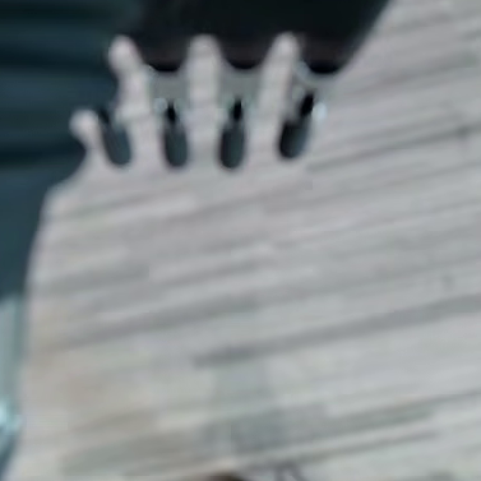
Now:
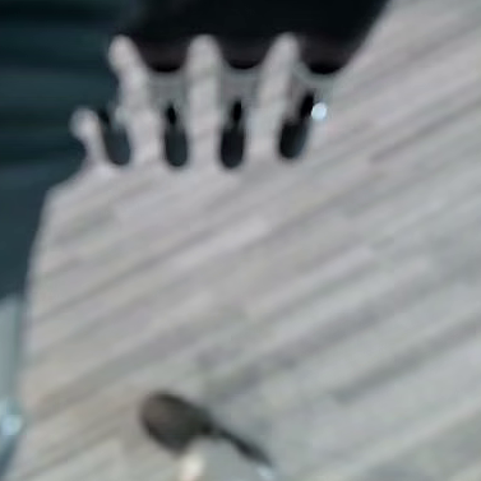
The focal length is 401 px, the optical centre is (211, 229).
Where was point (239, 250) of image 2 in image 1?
[166, 218]
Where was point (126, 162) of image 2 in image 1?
on the gripper
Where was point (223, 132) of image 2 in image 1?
on the gripper
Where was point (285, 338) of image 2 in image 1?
[176, 300]
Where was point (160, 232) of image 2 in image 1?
[108, 186]
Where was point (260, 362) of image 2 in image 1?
[150, 313]
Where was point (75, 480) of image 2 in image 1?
out of view
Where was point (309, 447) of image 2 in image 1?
[163, 389]
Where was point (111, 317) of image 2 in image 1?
[46, 245]
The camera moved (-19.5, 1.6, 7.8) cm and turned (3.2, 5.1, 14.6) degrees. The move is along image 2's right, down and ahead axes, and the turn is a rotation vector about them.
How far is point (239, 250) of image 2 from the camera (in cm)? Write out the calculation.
In image 1: (166, 218)
Lens distortion: small
Corrected for the turn = (166, 218) rotated by (-3.2, -5.1, -14.6) degrees = (131, 257)
Parallax in x = 131 − 239 = -108 px
Pixels from centre = 131 − 211 = -80 px
Depth = (focal length × move right − pixels from centre × move ahead) ÷ parallax = (401 × (-19.5) − (-80) × 7.8) ÷ (-108) = (-7819.5 − (-624)) ÷ (-108) = -7195.5 ÷ (-108) = 66.6 cm
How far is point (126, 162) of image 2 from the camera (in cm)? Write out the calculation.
In image 1: it moves with the camera, so can't triangulate
Estimated depth ≈ 16.1 cm
